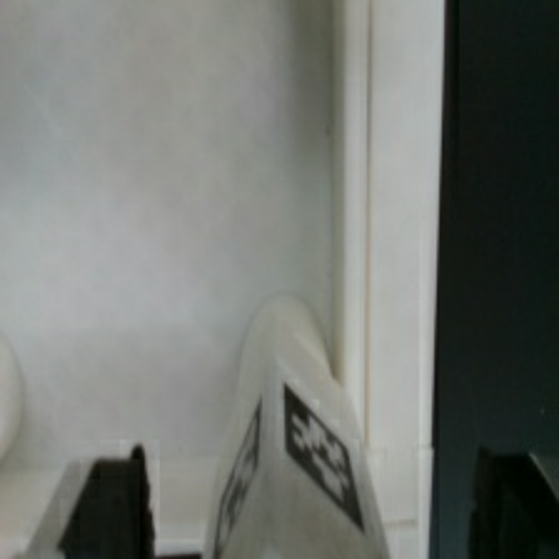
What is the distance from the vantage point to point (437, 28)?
0.361 ft

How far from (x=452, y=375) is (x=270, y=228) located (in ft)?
0.26

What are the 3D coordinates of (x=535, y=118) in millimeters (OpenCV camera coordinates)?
(91, -32, 142)

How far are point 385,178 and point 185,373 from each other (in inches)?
3.30

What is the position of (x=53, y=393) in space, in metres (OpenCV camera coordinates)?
(-0.087, 0.025, 0.149)

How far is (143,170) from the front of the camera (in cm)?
13.9

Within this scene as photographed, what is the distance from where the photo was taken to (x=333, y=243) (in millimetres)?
144

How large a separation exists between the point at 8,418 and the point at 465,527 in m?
0.18

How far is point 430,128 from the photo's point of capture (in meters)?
0.11

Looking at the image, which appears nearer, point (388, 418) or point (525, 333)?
point (388, 418)

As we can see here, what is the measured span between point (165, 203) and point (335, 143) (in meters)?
0.06

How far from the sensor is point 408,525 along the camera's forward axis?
13.0 cm

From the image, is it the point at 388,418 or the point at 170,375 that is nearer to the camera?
the point at 388,418

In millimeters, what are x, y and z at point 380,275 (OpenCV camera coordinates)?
(30, 0, 120)

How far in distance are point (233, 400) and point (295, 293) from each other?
34 millimetres

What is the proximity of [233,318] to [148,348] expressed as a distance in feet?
0.11

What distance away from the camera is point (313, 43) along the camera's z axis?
0.13 m

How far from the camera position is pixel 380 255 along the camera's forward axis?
4.69 inches

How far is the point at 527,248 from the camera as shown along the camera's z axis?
5.86 inches

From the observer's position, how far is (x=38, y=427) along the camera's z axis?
0.15m
